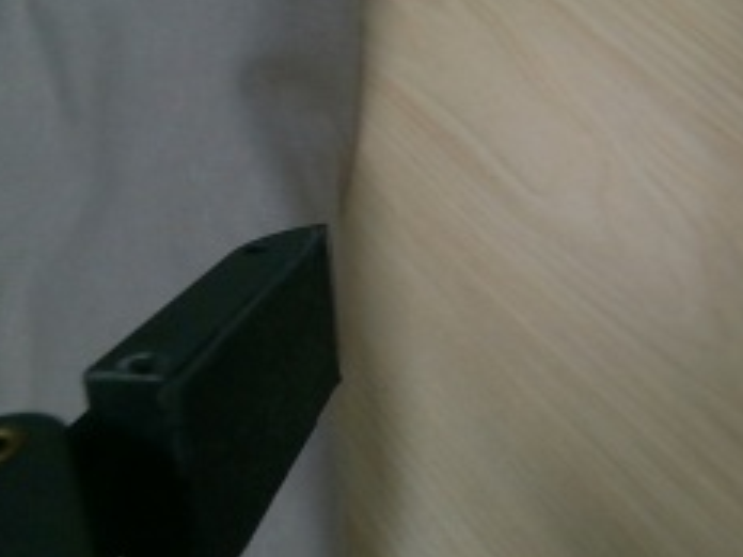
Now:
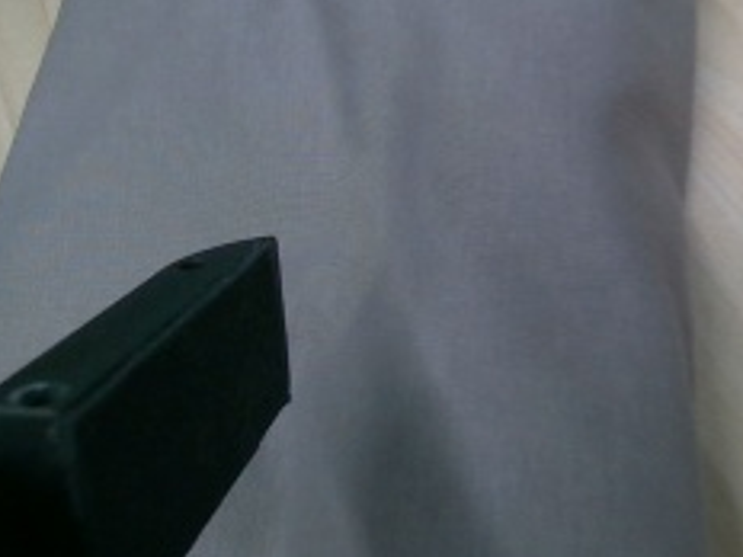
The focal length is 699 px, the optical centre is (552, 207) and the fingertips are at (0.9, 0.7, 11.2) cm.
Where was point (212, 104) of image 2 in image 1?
out of view
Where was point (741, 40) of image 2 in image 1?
[407, 25]
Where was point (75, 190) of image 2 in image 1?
out of view
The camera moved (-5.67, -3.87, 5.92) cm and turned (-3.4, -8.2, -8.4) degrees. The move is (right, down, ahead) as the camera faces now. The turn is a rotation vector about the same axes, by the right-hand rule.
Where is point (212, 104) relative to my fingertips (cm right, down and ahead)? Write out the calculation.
In image 1: out of view, so can't triangulate
Depth by eye ≈ 15.1 cm
Right of the camera = (x - centre x) · depth / focal length = (212 - 552) · 15.1 / 699 = -7.3 cm
Down from the camera = (y - centre y) · depth / focal length = (104 - 207) · 15.1 / 699 = -2.2 cm
From the fingertips = (right, down, depth) - fingertips = (-7.3, -2.2, 15.1) - (0.9, 0.7, 11.2) = (-8.2, -2.9, 3.9) cm
Between the fingers? no
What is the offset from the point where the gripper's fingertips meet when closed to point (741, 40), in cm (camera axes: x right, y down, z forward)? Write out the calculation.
In image 1: (407, 25)
Lens distortion: small
Corrected for the turn = (407, 25) rotated by (3.4, 8.2, 8.4) degrees = (538, -29)
Disparity in x = 538 - 741 = -203 px
Pixels from centre = 538 - 552 = -14 px
Depth = (focal length · move right - pixels from centre · move ahead) / disparity = (699 · (-5.67) - (-14) · 5.92) / (-203) = (-3963.33 - (-82.88)) / (-203) = -3880.45 / (-203) = 19.1 cm
Right of the camera = (x - centre x) · depth / focal length = (741 - 552) · 19.1 / 699 = 5.2 cm
Down from the camera = (y - centre y) · depth / focal length = (40 - 207) · 19.1 / 699 = -4.6 cm
From the fingertips = (right, down, depth) - fingertips = (5.2, -4.6, 19.1) - (0.9, 0.7, 11.2) = (4.3, -5.3, 7.9) cm
Between the fingers? no
